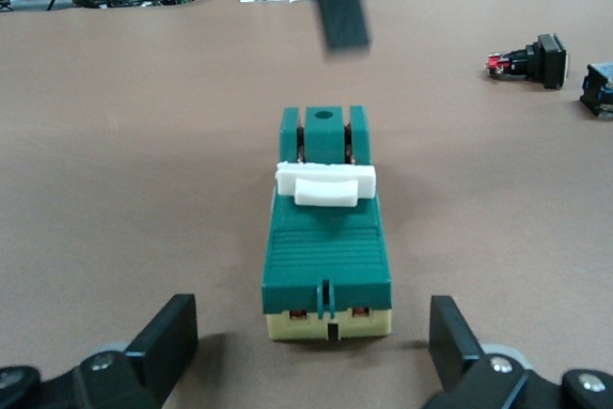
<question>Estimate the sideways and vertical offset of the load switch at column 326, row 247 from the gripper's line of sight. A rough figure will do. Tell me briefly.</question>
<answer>You'd go 0.01 m to the right and 0.03 m up.</answer>
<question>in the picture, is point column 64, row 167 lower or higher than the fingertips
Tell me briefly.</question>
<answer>Point column 64, row 167 is higher in the picture.</answer>
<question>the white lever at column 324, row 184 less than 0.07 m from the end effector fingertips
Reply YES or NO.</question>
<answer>YES</answer>
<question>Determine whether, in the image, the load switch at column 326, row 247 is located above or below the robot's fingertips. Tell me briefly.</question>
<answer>The load switch at column 326, row 247 appears above the robot's fingertips in the image.</answer>
